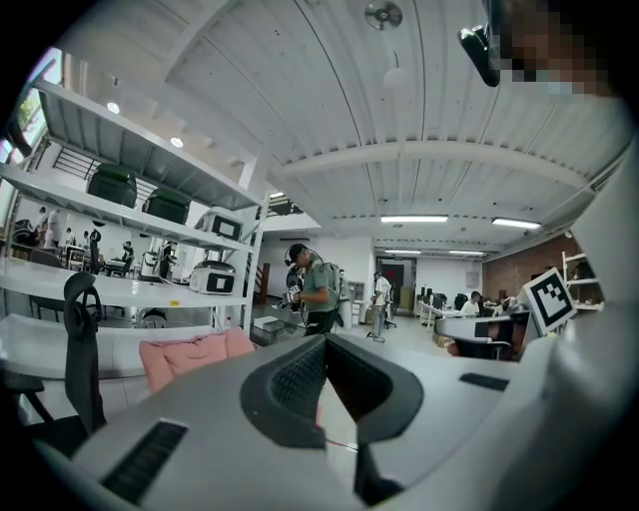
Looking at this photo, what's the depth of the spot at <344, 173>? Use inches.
That's 84 in.
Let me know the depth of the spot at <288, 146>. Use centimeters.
About 173 cm.
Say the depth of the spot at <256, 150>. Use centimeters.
About 162 cm from the camera.
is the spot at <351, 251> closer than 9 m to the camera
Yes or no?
Yes.
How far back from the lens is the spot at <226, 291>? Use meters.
Close to 1.08 m.
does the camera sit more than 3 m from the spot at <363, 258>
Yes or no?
Yes.
